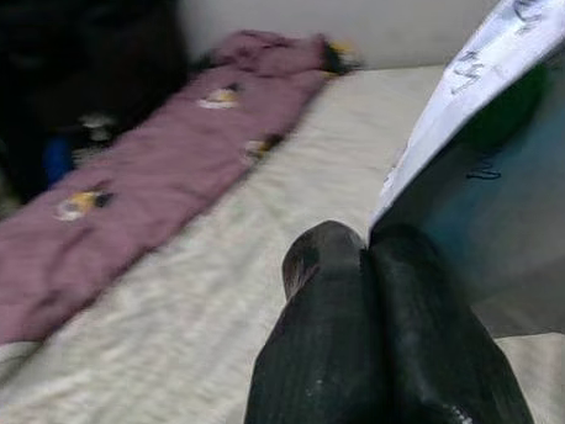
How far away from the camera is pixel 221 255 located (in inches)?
29.74

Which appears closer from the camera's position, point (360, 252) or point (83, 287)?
point (360, 252)

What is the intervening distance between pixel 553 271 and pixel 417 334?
0.039m

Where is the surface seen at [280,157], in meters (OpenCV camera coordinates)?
(-0.003, -0.107, 0.994)

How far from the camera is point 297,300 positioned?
6.9cm

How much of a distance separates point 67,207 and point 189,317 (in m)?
0.472

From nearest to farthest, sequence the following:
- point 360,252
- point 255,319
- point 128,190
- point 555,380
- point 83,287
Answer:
point 360,252, point 555,380, point 255,319, point 83,287, point 128,190

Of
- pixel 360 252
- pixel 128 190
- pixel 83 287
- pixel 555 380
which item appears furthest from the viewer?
pixel 128 190

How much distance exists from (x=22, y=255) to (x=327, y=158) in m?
0.547

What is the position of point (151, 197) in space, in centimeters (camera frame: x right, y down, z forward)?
(-23.6, -2.5, 93.0)

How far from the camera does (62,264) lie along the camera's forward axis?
79.1cm

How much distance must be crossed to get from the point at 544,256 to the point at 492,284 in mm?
10

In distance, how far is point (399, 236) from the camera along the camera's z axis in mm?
82

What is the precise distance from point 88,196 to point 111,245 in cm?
23.5

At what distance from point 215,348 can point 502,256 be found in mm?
534

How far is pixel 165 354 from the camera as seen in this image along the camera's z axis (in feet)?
1.968

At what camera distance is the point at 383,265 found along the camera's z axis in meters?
0.077

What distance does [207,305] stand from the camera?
2.165ft

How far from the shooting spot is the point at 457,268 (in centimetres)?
9.1

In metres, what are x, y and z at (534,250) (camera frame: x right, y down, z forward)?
(0.045, 0.007, 0.086)

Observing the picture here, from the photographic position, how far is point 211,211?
0.878 m

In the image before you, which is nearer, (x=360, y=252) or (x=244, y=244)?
(x=360, y=252)

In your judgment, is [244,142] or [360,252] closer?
[360,252]
